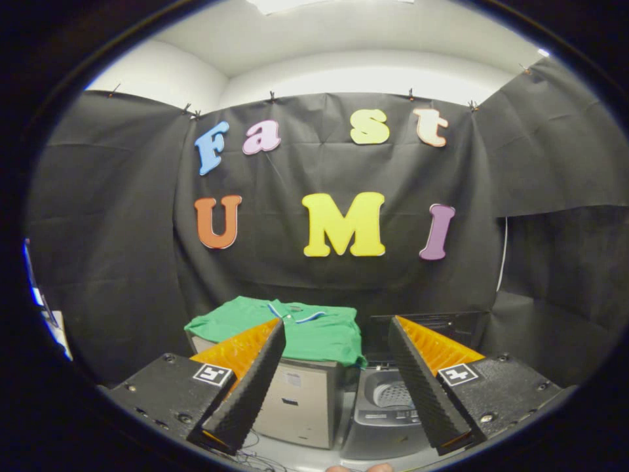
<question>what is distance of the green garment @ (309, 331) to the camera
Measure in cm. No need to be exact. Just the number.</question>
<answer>45</answer>
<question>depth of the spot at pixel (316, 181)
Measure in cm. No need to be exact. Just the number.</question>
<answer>92</answer>
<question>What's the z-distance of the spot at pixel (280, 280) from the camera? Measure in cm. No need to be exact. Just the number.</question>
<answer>101</answer>
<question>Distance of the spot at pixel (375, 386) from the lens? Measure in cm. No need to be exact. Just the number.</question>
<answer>44</answer>
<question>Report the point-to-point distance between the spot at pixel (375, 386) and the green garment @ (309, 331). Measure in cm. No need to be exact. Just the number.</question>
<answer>30</answer>
